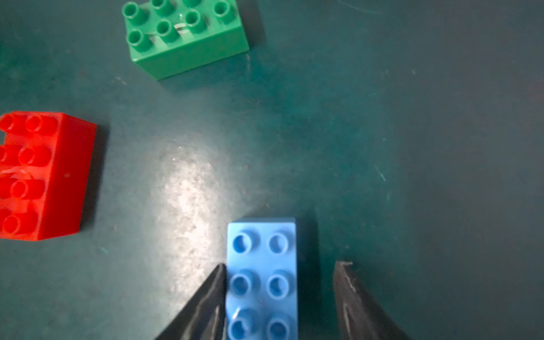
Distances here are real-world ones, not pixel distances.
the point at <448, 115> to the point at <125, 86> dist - 20.7 centimeters.
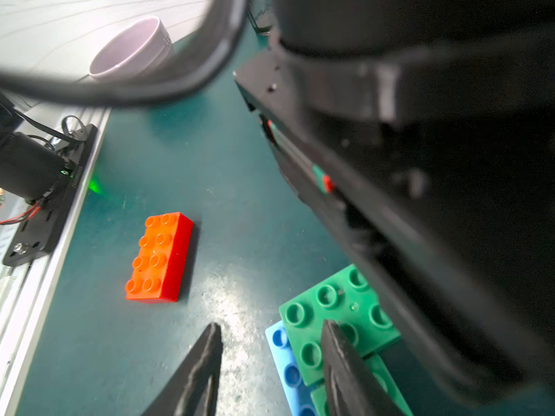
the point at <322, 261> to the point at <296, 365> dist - 6.0 centimeters.
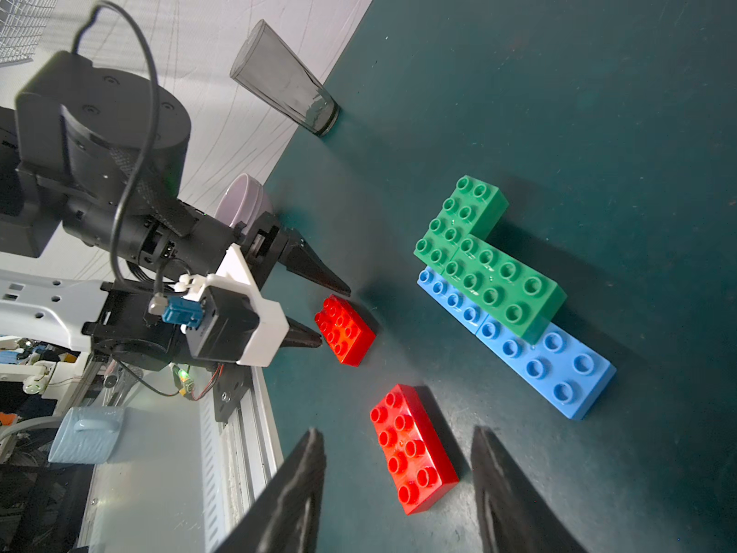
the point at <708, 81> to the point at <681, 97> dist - 1.3 centimeters.
